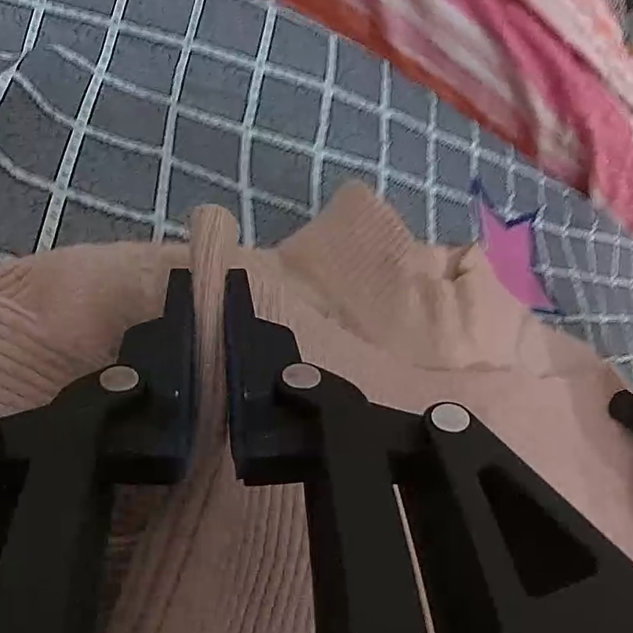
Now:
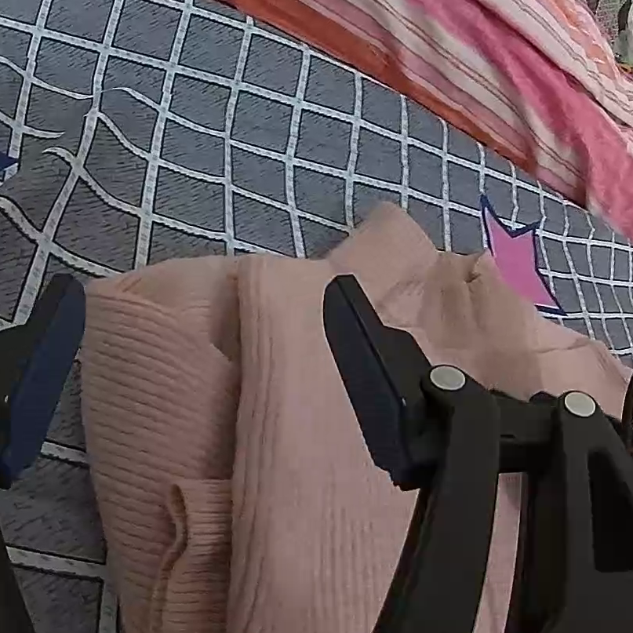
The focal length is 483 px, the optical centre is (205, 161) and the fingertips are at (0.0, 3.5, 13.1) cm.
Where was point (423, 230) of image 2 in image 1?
[401, 217]
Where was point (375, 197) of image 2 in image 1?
[343, 177]
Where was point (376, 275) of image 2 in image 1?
[337, 268]
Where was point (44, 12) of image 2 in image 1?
out of view
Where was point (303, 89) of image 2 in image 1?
[265, 51]
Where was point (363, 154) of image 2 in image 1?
[334, 127]
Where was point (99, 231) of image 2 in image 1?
out of view
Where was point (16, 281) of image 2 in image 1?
out of view
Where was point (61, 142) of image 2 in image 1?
out of view
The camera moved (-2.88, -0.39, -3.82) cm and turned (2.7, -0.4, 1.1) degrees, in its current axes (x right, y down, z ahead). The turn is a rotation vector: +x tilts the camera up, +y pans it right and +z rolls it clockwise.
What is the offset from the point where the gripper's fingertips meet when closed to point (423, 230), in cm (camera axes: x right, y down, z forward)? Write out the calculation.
Match in image 1: (401, 217)
Lens distortion: too large to triangulate
Estimated depth: about 30.2 cm
Right of the camera: about 14.9 cm
Down from the camera: about 4.7 cm
Offset = (right, down, depth) - fingertips = (14.9, 4.7, 30.2) - (0.0, 3.5, 13.1) = (14.9, 1.2, 17.1) cm
If I closed now, would that point be between the fingertips? no
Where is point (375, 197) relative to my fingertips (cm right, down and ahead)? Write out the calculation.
Match in image 1: (343, 177)
Lens distortion: too large to triangulate
Estimated depth: about 30.2 cm
Right of the camera: about 11.2 cm
Down from the camera: about 2.3 cm
Offset = (right, down, depth) - fingertips = (11.2, 2.3, 30.2) - (0.0, 3.5, 13.1) = (11.2, -1.2, 17.1) cm
If I closed now, would that point be between the fingertips? no
